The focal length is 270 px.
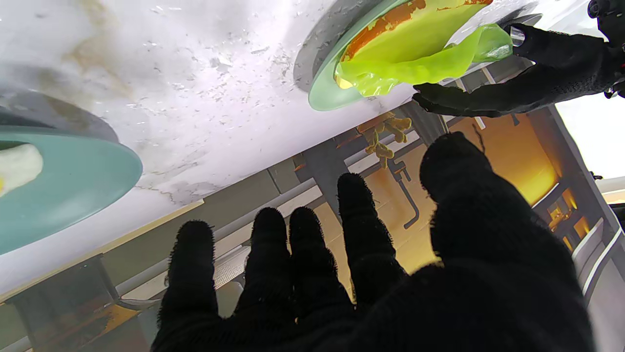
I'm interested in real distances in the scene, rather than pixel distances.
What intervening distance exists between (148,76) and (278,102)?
0.448 ft

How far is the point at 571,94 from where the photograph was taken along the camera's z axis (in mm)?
250

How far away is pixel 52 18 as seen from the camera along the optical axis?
0.303 ft

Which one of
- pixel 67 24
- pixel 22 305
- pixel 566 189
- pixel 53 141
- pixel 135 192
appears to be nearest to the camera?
pixel 67 24

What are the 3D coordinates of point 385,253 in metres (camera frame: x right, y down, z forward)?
(0.030, 0.034, 0.115)

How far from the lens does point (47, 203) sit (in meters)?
0.192

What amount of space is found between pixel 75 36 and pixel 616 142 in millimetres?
2404

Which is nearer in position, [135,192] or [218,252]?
[135,192]

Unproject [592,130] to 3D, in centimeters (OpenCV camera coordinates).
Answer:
(170.5, -27.2, 160.6)

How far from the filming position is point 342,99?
12.10 inches

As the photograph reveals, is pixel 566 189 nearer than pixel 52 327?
No

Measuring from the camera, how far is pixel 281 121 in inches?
12.97

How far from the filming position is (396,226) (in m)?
0.663

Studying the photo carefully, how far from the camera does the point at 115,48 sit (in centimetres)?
11.7

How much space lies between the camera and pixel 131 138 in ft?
0.623

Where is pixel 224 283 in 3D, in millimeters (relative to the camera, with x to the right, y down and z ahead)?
(-165, 198, 486)

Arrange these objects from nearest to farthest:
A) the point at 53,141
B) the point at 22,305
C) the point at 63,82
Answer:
the point at 63,82 → the point at 53,141 → the point at 22,305

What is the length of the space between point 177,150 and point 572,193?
1.244 metres

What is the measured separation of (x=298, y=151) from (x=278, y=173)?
0.066 meters

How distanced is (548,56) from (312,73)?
214 millimetres

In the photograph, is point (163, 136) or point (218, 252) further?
point (218, 252)

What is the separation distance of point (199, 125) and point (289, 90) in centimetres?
8.8

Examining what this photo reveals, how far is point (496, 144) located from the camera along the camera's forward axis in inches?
33.49
